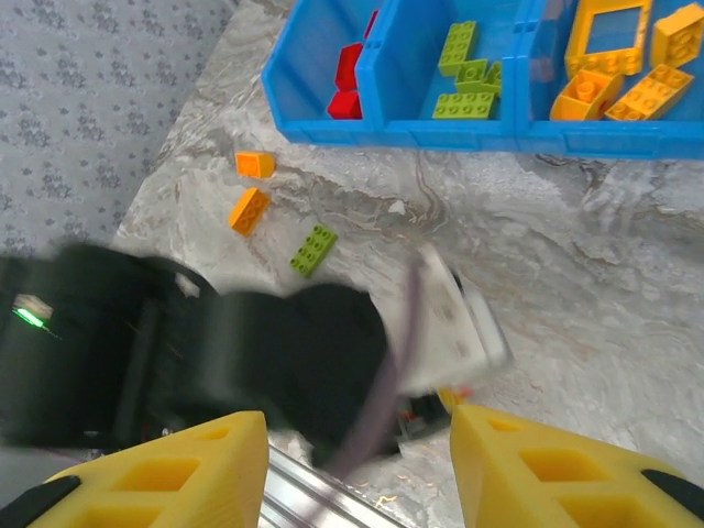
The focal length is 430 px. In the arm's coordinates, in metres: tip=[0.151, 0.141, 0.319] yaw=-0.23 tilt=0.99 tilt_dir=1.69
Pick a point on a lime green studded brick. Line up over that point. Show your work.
Lime green studded brick: pixel (319, 242)
Spot straight below the gripper: (536, 459)
Offset right in the image ≈ -0.196 m
Offset up in the image ≈ 0.241 m
Image right, in the arm's axes = (cos(yaw), sin(yaw)) = (cos(-0.23), sin(-0.23)) = (0.974, -0.228)
Image up, in the arm's axes = (-sin(yaw), cos(yaw)) = (0.228, 0.974)
Move = offset right · image right + offset up · image up = -0.196 · (0.974, -0.228) + 0.241 · (0.228, 0.974) = (-0.136, 0.279) m
Target = tip + move = (0.151, 0.141) + (-0.136, 0.279) = (0.015, 0.420) m
Distance to move = √((-0.136)² + 0.279²) = 0.310 m
Lined up to begin with (within 0.02 m)? 0.310 ≥ 0.02, so no
